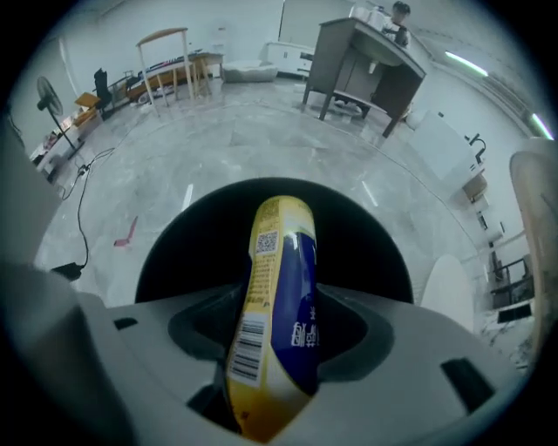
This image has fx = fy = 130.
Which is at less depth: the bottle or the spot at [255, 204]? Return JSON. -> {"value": "bottle"}
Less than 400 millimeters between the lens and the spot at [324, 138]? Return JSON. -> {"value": false}
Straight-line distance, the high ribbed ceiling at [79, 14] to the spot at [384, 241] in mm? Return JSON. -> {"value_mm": null}
